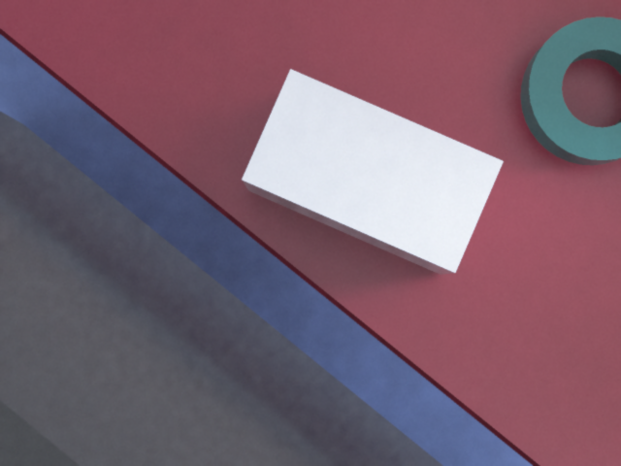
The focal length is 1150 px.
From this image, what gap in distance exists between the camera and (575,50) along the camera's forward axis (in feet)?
1.534

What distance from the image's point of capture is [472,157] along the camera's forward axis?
1.426ft

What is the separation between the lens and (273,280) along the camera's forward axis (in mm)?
1185

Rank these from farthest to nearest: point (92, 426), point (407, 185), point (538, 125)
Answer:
point (538, 125) > point (407, 185) > point (92, 426)

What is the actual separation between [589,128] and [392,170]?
0.090 m

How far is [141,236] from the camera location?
0.963 meters

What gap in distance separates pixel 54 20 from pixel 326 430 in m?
0.276

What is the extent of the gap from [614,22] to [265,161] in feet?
0.513

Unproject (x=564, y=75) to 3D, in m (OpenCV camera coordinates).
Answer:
(0.107, -0.067, 0.486)

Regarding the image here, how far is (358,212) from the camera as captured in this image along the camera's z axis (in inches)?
17.08

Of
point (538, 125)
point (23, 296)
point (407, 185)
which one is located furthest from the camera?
point (538, 125)

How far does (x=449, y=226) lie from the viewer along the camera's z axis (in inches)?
17.07

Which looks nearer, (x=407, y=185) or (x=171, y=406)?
(x=171, y=406)

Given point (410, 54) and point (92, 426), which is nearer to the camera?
point (92, 426)

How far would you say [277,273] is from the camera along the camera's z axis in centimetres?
118.5

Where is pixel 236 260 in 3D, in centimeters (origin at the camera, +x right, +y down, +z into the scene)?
(-7.7, 2.9, 118.6)

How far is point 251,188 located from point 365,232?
0.055m

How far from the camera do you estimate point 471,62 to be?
0.487 m

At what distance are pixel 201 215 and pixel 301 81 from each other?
2.496ft

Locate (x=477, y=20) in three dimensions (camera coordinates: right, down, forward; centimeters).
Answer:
(7.1, -9.0, 48.8)

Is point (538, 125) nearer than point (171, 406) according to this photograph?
No

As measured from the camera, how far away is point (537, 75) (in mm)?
467

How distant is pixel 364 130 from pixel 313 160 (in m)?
0.022
